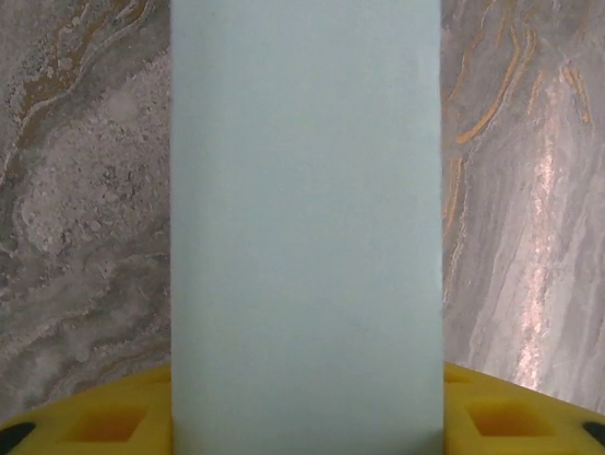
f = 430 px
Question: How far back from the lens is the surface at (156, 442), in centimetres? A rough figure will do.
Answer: 6 cm.

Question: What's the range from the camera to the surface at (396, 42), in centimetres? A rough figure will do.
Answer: 6 cm.

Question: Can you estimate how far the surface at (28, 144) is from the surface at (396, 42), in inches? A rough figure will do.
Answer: 6 in.

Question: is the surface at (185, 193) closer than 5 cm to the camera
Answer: No.

